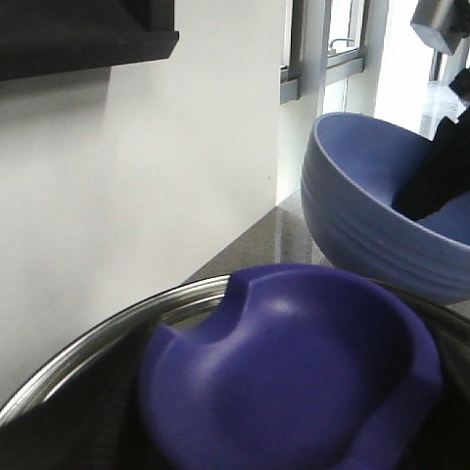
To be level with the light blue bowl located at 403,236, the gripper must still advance 12.7 centimetres.
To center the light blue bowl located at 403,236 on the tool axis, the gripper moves 6.2 centimetres to the right and 2.4 centimetres down.
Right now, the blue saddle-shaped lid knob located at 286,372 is 1.8 centimetres from the gripper tips.
